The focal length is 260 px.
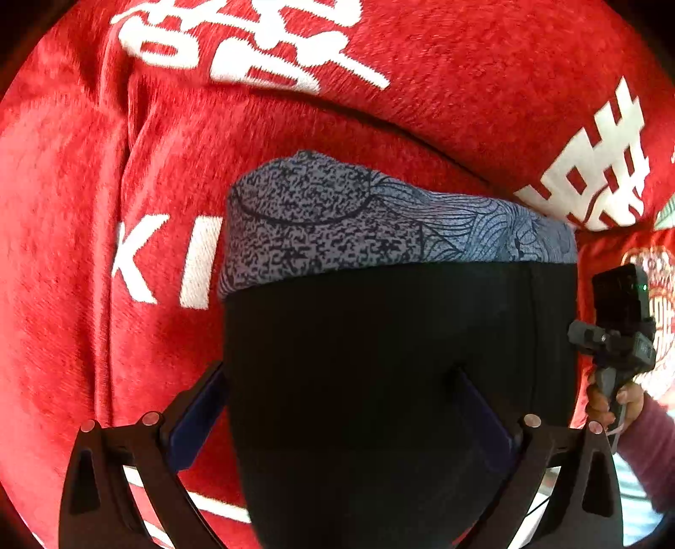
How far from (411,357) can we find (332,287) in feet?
0.141

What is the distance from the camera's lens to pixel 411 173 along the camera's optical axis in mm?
187

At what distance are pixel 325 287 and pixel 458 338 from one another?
0.208 feet

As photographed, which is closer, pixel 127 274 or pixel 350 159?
pixel 127 274

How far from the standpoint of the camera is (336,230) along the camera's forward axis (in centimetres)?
10.1

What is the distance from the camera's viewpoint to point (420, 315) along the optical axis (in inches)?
4.13

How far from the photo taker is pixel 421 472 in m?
0.090

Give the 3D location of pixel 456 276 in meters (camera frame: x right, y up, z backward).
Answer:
(0.054, 0.005, -0.112)

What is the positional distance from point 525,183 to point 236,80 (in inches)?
10.24

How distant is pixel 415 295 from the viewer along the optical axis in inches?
4.17

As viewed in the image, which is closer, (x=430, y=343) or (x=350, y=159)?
(x=430, y=343)

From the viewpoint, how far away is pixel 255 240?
0.100 metres

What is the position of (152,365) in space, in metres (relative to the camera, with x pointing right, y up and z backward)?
(-0.103, -0.043, -0.112)

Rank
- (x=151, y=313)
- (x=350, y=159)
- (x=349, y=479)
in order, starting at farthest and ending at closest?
(x=350, y=159), (x=151, y=313), (x=349, y=479)

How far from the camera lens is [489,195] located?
0.730 feet

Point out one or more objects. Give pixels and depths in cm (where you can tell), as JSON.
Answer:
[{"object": "pants", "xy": [397, 338], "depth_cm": 10.1}, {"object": "red plush cover", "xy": [126, 169]}, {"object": "grey-blue patterned band", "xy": [379, 219]}]

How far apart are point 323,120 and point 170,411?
0.652 ft

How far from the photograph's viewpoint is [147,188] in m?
0.123
